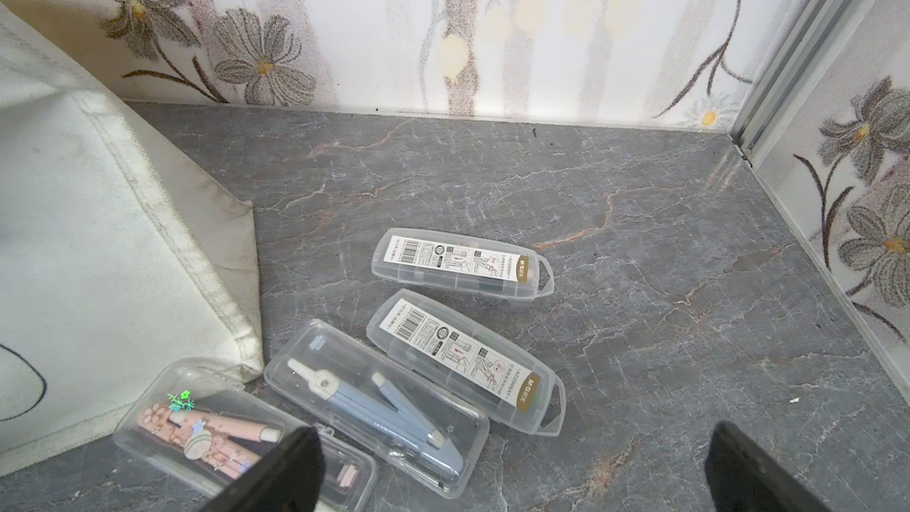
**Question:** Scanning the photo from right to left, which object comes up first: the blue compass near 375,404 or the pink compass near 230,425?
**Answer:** the blue compass

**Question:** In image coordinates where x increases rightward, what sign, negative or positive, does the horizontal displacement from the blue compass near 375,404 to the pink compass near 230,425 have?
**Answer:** negative

